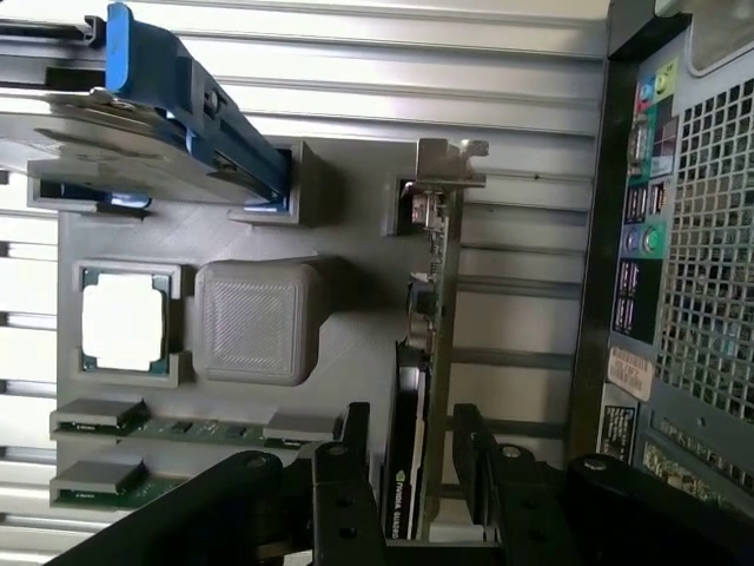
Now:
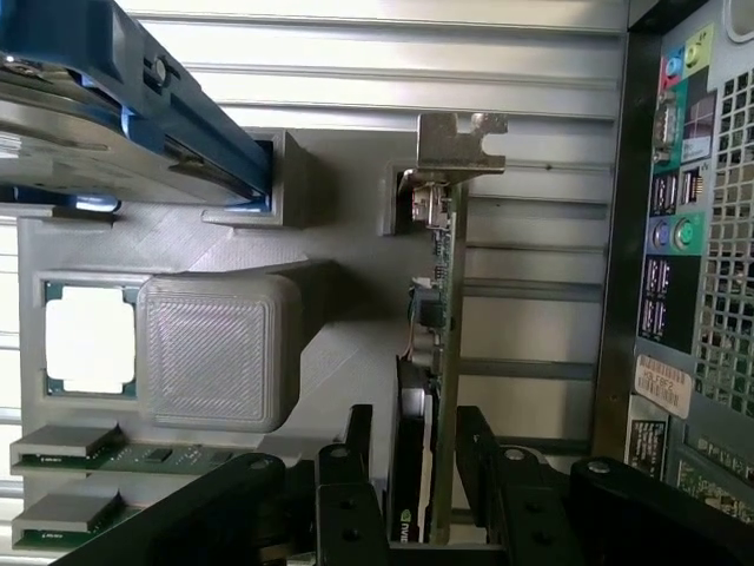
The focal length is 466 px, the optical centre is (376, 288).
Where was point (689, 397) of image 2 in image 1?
[650, 383]
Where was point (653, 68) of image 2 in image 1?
[629, 92]
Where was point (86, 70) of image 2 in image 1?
[171, 108]
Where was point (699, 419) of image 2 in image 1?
[661, 404]
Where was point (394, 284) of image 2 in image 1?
[394, 279]
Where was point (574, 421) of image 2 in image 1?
[554, 406]
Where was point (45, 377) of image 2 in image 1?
[80, 355]
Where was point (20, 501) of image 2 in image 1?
[53, 468]
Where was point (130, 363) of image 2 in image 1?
[156, 343]
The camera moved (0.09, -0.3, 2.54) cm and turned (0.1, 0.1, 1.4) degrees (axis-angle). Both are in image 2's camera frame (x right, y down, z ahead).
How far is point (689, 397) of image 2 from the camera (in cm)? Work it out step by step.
Match in image 1: (650, 383)
Lens distortion: small
Without the rotation = (650, 383) rotated by (-0.1, -0.1, -1.4) degrees = (651, 377)
Disparity in x = 651 - 689 = -38 px
Pixels from centre = 651 - 376 = 275 px
Depth = (focal length · move right - pixels from centre · move ahead) / disparity = (466 · 0.09 - 275 · 2.54) / (-38) = (41.94 - 698.5) / (-38) = -656.56 / (-38) = 17.3 cm
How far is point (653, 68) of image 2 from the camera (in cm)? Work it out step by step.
Match in image 1: (629, 92)
Lens distortion: small
Without the rotation = (629, 92) rotated by (-0.1, -0.1, -1.4) degrees = (623, 87)
Disparity in x = 623 - 653 = -30 px
Pixels from centre = 623 - 376 = 247 px
Depth = (focal length · move right - pixels from centre · move ahead) / disparity = (466 · 0.09 - 247 · 2.54) / (-30) = (41.94 - 627.38) / (-30) = -585.44 / (-30) = 19.5 cm
